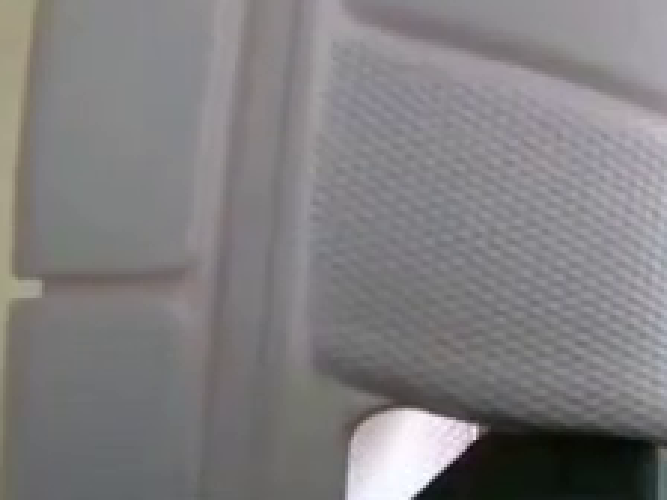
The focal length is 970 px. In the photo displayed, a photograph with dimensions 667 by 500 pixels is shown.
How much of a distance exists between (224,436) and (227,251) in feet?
0.05

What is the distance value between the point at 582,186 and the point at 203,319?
0.03 metres

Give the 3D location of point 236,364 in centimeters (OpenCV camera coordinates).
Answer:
(-0.7, 0.9, 8.0)

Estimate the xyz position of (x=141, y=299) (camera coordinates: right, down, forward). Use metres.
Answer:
(-0.014, 0.004, 0.082)

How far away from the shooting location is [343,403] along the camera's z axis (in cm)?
7.8

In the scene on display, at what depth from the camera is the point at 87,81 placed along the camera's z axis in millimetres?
83

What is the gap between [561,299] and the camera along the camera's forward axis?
7.2 centimetres

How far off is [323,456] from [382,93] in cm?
2.8

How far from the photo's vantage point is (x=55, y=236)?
3.33 inches

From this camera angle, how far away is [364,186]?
7.6 centimetres

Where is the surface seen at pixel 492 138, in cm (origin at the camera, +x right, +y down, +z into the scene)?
(1.2, -0.8, 7.3)

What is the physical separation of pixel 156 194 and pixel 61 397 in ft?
0.06

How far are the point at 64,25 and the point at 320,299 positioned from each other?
3.0 centimetres

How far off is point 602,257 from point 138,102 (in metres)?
0.04

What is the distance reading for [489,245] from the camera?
73 mm

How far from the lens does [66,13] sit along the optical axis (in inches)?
3.29

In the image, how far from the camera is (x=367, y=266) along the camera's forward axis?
0.08 m

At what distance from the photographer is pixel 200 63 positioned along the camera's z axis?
7.9 cm
